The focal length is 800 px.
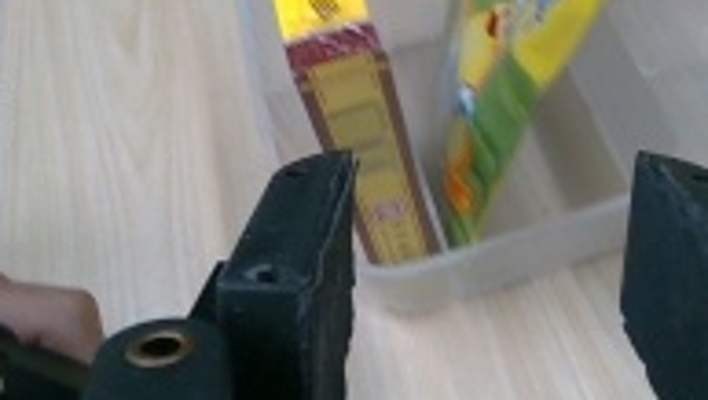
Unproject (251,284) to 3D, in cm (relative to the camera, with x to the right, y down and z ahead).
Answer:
(-0.9, 0.7, 7.3)

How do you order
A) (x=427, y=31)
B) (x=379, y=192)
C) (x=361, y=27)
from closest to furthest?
(x=361, y=27), (x=379, y=192), (x=427, y=31)

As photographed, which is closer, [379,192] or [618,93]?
[379,192]

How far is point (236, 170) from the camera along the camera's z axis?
34.0 cm

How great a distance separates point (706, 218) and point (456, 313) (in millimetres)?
209

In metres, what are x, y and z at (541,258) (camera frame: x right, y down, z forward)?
(0.063, 0.020, 0.265)

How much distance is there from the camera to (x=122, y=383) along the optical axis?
66 millimetres

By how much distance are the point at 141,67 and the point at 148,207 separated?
8.0 centimetres

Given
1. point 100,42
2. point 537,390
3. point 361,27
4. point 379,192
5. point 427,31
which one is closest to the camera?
point 361,27

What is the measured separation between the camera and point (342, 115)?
0.208 metres

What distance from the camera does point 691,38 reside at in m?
0.325

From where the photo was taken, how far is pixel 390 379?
28.0 centimetres

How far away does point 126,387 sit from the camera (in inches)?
2.57

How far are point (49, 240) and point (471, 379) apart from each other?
184mm

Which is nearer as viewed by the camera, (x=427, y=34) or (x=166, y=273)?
(x=166, y=273)

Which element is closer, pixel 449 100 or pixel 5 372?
pixel 5 372

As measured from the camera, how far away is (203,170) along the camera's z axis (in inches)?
13.53

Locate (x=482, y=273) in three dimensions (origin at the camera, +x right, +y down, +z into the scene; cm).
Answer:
(4.2, 2.4, 26.0)

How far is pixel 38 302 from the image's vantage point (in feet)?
0.668

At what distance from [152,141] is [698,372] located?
30.7 centimetres

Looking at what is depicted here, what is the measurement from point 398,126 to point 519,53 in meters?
0.041

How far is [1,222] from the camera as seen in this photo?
351 millimetres

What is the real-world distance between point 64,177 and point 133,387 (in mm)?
312
